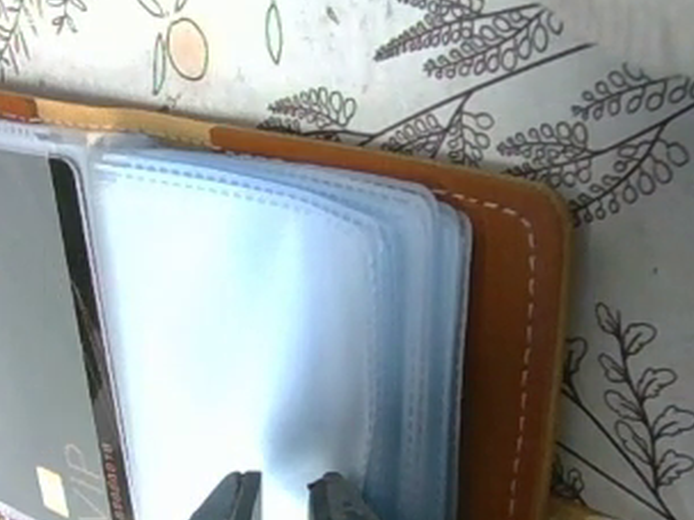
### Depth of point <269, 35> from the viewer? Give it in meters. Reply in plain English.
The estimated depth of point <269, 35> from the camera is 0.138 m.

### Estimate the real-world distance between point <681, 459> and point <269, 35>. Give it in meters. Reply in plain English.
The straight-line distance between point <681, 459> and point <269, 35> is 0.076 m.

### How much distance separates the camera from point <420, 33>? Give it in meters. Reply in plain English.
Looking through the camera, point <420, 33> is about 0.121 m away.

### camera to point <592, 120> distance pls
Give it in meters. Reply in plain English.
Point <592, 120> has a depth from the camera of 0.110 m.

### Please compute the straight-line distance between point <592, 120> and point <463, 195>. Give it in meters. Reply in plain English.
Measured point to point, point <592, 120> and point <463, 195> are 0.017 m apart.

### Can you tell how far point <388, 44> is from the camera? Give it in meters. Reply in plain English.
From the viewpoint of this photo, point <388, 44> is 0.125 m away.

